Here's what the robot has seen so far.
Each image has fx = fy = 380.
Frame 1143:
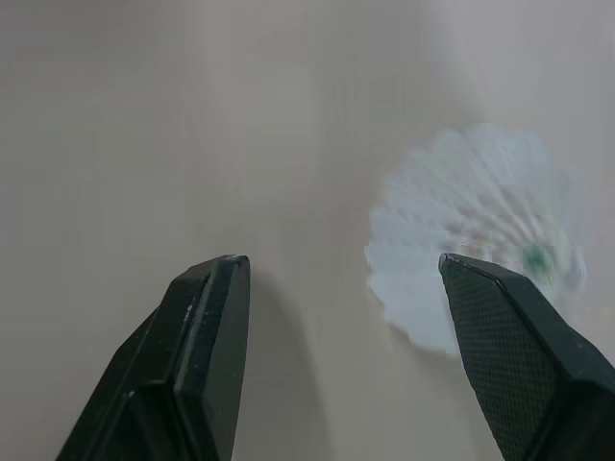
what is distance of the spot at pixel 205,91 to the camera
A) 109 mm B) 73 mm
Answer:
A
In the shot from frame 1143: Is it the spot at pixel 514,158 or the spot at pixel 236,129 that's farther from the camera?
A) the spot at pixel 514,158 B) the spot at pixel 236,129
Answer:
A
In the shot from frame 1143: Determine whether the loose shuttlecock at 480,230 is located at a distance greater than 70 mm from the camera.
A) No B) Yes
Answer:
B
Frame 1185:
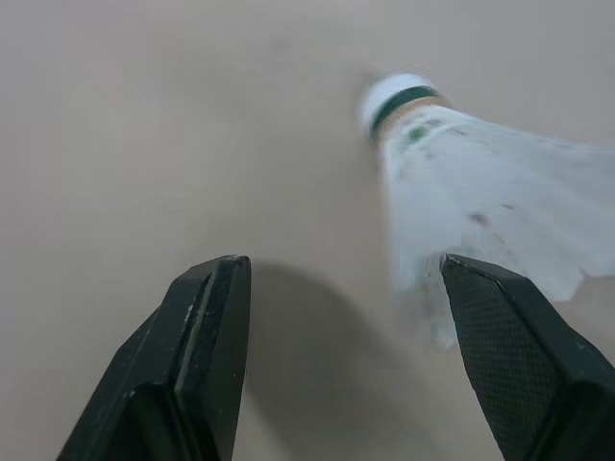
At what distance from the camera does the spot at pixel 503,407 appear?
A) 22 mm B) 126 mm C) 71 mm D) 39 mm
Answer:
C
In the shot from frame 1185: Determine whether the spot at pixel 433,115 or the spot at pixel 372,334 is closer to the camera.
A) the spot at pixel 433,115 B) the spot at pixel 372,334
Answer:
B
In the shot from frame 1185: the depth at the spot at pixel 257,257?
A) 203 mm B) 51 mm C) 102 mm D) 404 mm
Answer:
C
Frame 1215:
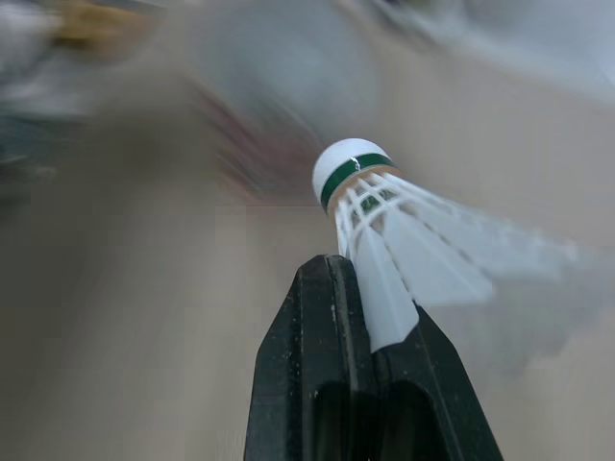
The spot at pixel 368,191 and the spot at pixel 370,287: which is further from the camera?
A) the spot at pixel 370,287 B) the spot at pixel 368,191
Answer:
B
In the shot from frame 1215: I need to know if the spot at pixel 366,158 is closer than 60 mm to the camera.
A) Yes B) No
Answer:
B
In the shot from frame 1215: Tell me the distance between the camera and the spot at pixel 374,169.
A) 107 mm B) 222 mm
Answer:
A
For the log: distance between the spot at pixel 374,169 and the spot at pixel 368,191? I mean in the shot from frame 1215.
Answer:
10 mm.
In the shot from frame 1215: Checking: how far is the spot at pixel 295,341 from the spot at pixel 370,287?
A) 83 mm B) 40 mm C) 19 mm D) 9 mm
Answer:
C
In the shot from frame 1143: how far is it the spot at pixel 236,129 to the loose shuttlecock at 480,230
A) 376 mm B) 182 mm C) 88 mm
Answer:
C
